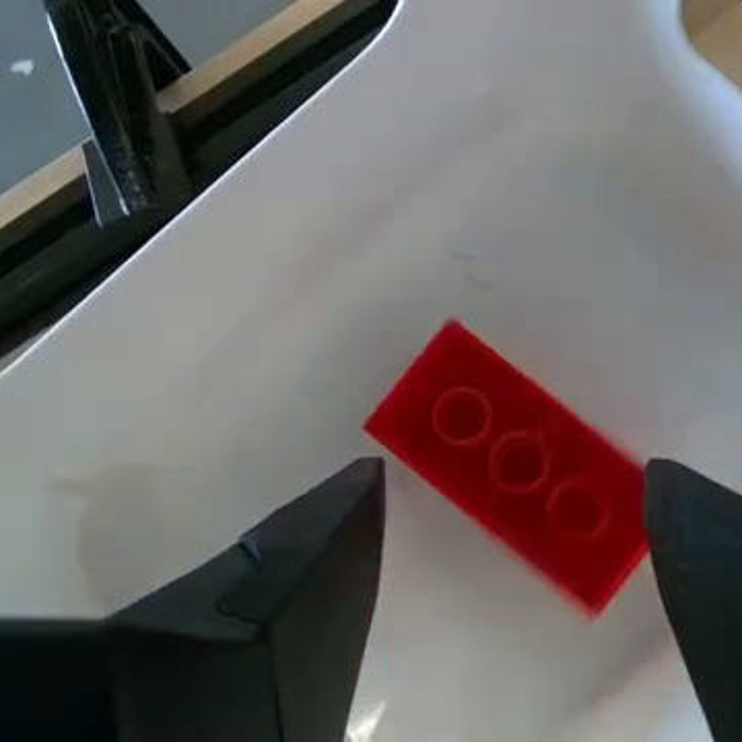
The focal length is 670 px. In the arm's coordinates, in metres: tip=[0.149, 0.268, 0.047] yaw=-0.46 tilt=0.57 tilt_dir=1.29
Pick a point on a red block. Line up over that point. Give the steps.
Red block: pixel (510, 464)
Spot straight below the gripper: (530, 499)
Offset right in the picture ≈ -0.004 m
Offset up in the picture ≈ 0.007 m
Picture right, in the arm's axes = (cos(yaw), sin(yaw)) = (cos(-0.46), sin(-0.46)) = (0.896, -0.444)
Picture up, in the arm's axes = (-sin(yaw), cos(yaw)) = (0.444, 0.896)
Move = offset right * picture right + offset up * picture up = -0.004 * (0.896, -0.444) + 0.007 * (0.444, 0.896) = (0.000, 0.008) m
Goal = tip + move = (0.149, 0.268) + (0.000, 0.008) = (0.149, 0.276) m
Distance to move = sqrt(0.000^2 + 0.008^2) = 0.008 m
Lined up already (within 0.02 m)? 0.008 < 0.02, so yes
